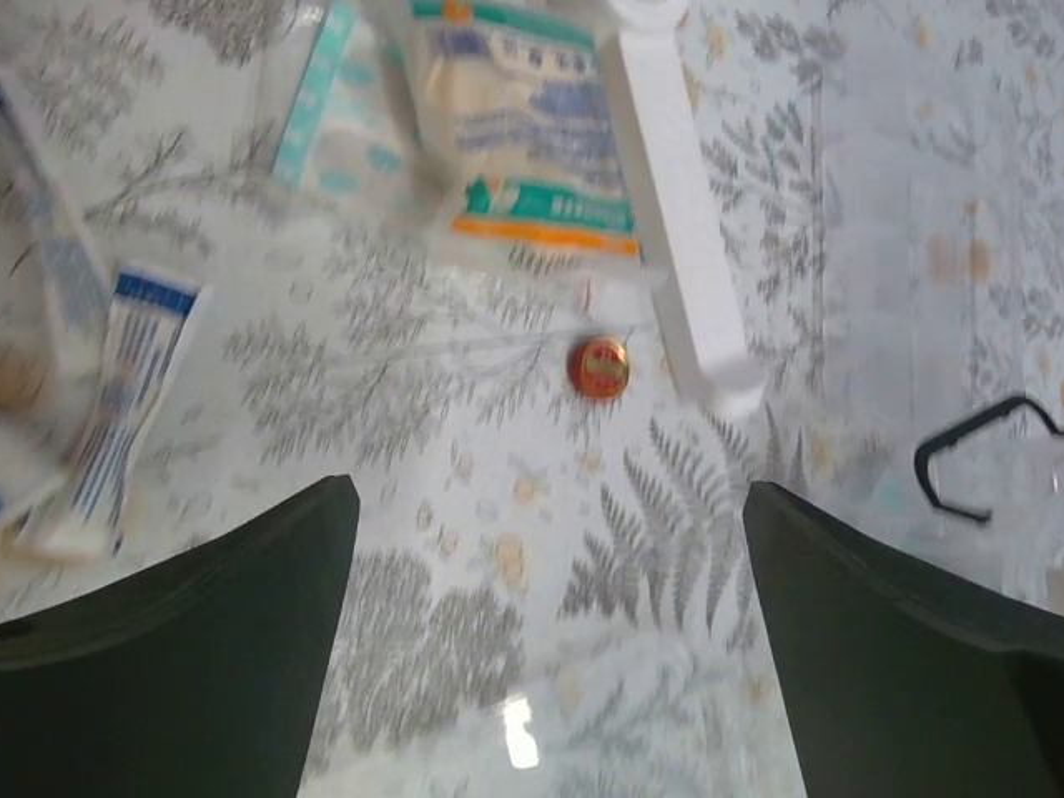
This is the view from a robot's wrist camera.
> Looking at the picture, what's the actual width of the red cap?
2.6 cm
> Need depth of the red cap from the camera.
28.7 cm
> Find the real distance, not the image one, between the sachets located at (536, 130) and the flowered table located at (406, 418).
10.8 cm
